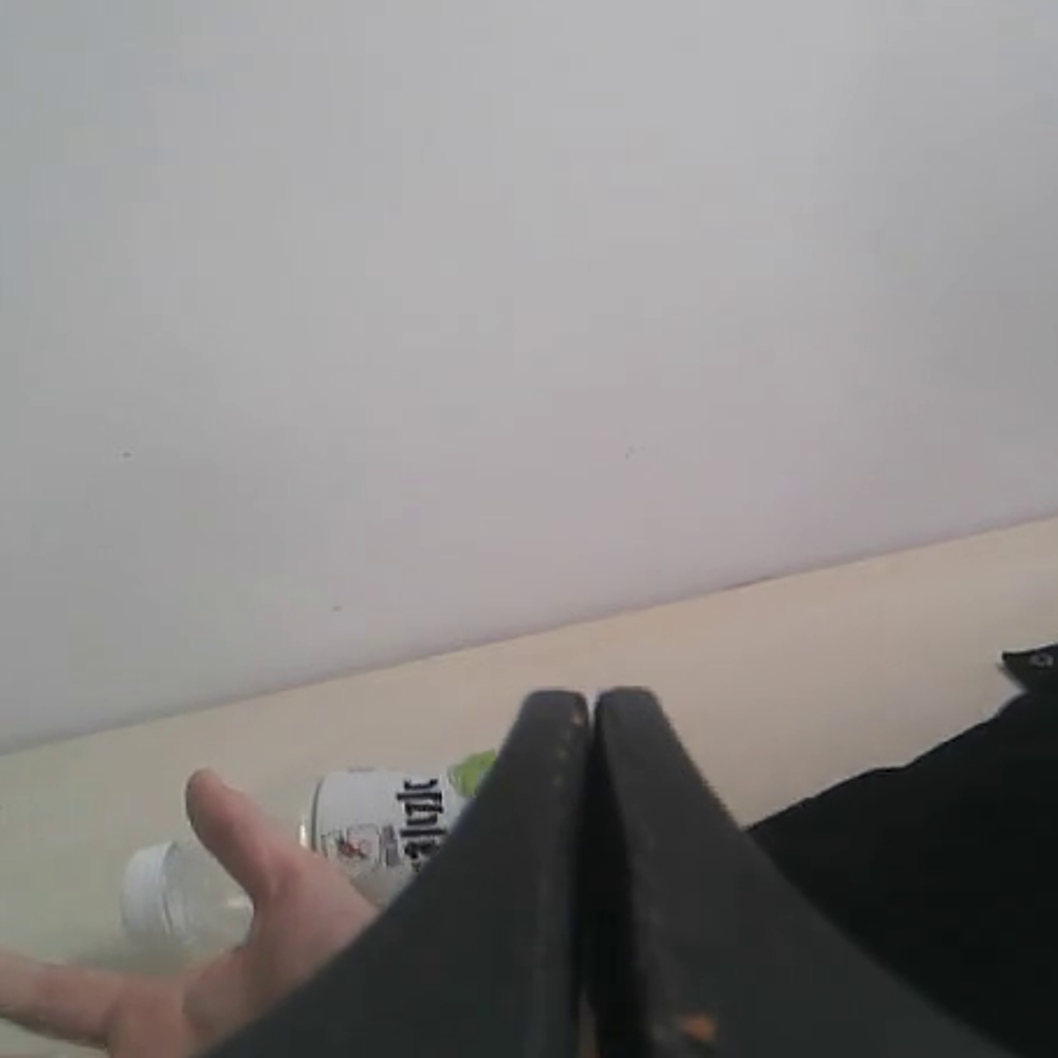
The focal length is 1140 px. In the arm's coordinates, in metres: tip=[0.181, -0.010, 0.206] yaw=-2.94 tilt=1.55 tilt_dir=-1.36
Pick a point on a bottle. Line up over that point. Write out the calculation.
Bottle: pixel (380, 824)
Going straight down, the gripper lands: below the image
Gap right in the image ≈ -0.118 m
Gap up in the image ≈ 0.254 m
Image right, in the arm's axes = (cos(yaw), sin(yaw)) = (cos(-2.94), sin(-2.94)) = (-0.980, -0.200)
Image up, in the arm's axes = (-sin(yaw), cos(yaw)) = (0.200, -0.980)
Move = gap right × image right + gap up × image up = -0.118 × (-0.980, -0.200) + 0.254 × (0.200, -0.980) = (0.166, -0.225) m
New position = tip + move = (0.181, -0.010) + (0.166, -0.225) = (0.347, -0.235) m
Distance to move = √(0.166² + (-0.225)²) = 0.280 m
Already lined up (within 0.02 m)? 0.280 ≥ 0.02, so no
